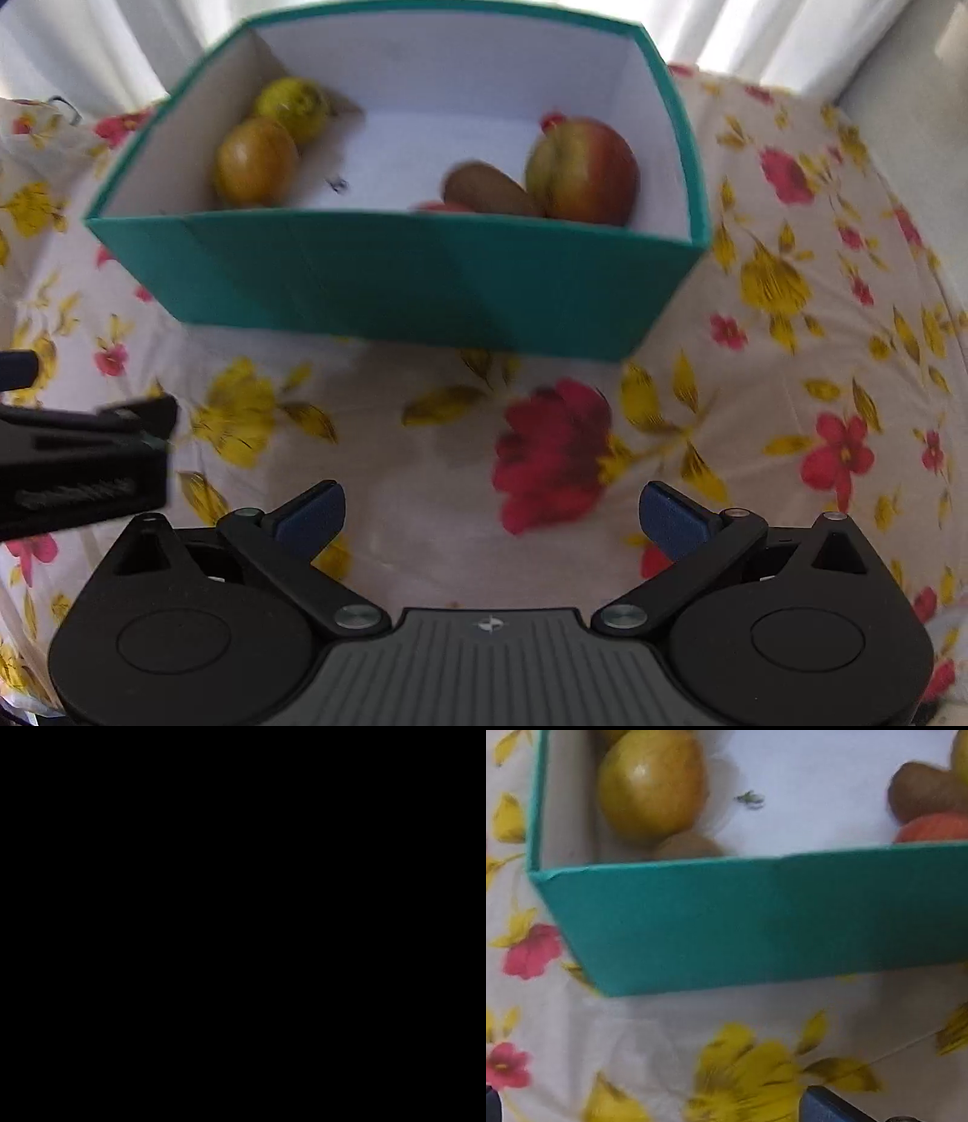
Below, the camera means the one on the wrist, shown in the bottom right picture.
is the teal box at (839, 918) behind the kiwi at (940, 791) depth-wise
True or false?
False.
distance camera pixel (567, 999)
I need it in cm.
Around 25.0cm.
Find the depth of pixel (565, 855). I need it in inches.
Around 8.2in.
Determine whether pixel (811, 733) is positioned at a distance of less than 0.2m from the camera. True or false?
False.
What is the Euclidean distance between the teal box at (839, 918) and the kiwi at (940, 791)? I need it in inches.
Around 4.8in.
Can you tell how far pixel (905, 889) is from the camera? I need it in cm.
Around 18.2cm.
